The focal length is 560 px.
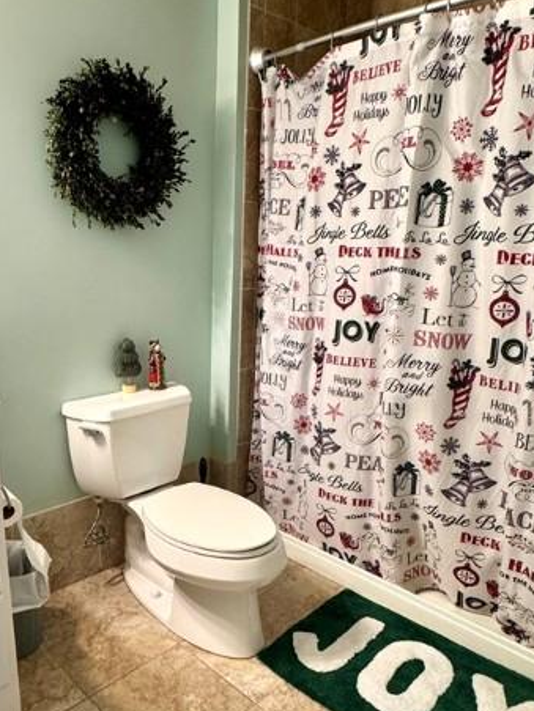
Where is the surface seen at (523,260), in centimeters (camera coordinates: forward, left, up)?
(161, -67, 25)

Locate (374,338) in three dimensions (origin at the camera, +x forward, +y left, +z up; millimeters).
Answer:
(1887, -338, 48)

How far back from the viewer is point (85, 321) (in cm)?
182

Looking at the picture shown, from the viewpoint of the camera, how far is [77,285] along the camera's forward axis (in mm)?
1784

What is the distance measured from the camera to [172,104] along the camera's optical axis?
76.6 inches

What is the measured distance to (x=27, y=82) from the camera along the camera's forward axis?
159 cm

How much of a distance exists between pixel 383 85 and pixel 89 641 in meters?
1.92

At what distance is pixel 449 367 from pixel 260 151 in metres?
1.06

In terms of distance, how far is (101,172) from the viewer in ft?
5.65

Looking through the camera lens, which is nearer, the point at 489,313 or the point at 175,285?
the point at 489,313

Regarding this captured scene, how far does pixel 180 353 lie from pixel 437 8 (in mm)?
1312

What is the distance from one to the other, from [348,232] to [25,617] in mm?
1558

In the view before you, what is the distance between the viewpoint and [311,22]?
2.24 metres

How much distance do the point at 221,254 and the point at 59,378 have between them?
786 mm

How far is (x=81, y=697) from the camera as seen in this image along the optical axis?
143cm

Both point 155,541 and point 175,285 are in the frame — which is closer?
point 155,541

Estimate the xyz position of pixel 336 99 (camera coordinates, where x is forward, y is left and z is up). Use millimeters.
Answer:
(1885, -209, 807)

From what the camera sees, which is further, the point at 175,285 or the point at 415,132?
the point at 175,285

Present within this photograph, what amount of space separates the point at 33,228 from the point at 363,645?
1640 mm

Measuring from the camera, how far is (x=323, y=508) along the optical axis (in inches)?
82.3

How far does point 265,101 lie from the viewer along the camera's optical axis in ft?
6.79
